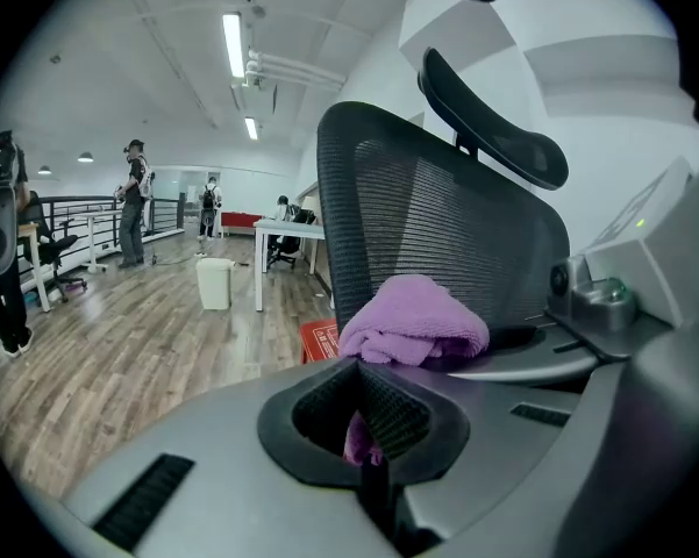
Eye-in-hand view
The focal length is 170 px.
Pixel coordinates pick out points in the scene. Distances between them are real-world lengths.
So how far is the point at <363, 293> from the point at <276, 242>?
The vector from the point at <363, 293> to the point at <276, 242> has a length of 311 centimeters.
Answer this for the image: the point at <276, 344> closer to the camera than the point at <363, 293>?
no
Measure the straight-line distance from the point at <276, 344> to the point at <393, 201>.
The estimated distance from the point at <393, 201> to the point at <276, 344> is 137 centimeters.
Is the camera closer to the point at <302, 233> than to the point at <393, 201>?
no
